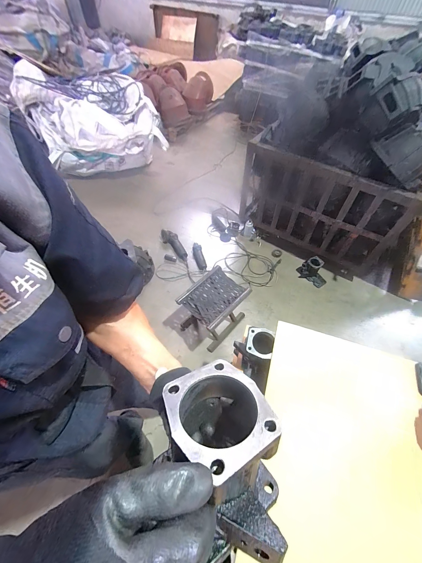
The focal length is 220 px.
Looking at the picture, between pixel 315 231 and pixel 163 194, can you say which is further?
pixel 163 194

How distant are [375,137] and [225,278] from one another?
0.999 metres

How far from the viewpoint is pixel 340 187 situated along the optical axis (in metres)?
1.218

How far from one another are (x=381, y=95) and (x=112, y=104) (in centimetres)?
228.2

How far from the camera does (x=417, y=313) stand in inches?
55.24

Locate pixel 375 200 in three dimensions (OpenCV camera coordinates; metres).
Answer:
(0.883, -0.432, 1.161)

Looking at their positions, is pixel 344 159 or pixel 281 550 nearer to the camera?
pixel 281 550

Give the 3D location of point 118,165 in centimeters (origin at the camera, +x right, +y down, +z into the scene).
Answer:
(-90.3, -114.0, 223.9)

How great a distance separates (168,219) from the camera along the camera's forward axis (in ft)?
5.963

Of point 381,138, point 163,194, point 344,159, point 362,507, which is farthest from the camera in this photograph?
point 163,194

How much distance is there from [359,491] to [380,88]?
58.05 inches

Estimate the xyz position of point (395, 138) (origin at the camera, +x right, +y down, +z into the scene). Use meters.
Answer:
(0.850, -0.656, 0.991)

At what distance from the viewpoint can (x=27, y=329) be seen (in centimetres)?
20.4

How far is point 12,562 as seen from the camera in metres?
0.129

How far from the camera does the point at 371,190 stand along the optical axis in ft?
3.733

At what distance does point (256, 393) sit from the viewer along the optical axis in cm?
22.6

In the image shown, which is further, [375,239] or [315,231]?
[315,231]

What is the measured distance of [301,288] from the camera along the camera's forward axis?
60.50 inches

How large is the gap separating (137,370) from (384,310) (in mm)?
1663

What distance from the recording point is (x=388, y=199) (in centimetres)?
112.3

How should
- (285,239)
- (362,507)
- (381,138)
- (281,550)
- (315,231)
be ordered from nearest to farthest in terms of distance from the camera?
(281,550) < (362,507) < (381,138) < (315,231) < (285,239)

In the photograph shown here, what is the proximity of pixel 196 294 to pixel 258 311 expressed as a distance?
0.490 metres

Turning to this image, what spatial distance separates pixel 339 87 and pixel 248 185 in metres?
0.735
